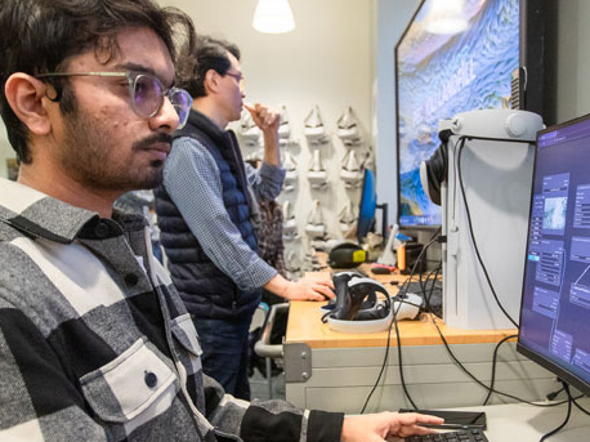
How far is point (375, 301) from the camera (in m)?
1.23
